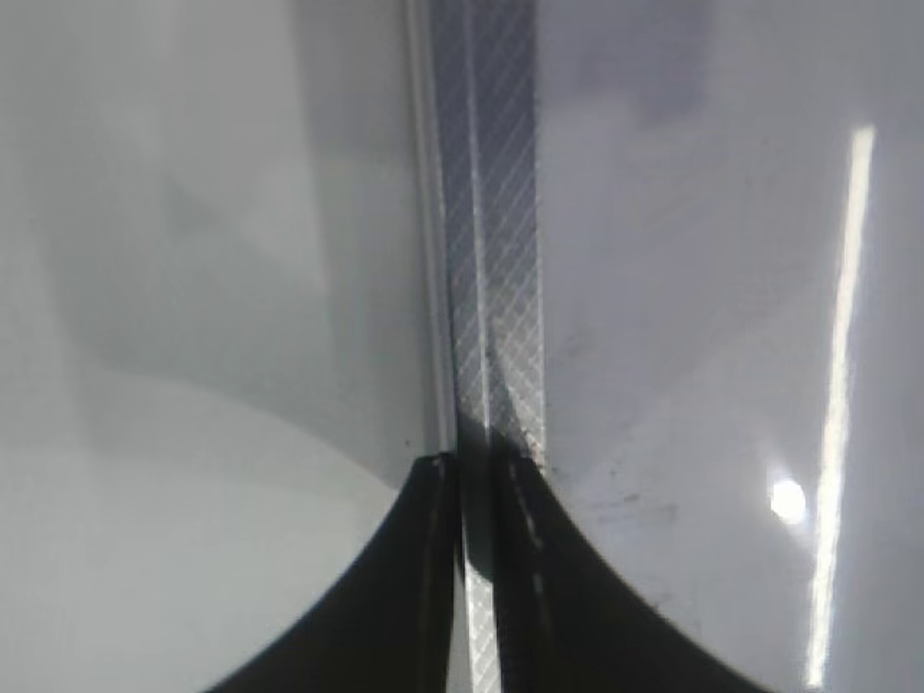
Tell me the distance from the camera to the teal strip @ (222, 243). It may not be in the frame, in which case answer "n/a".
n/a
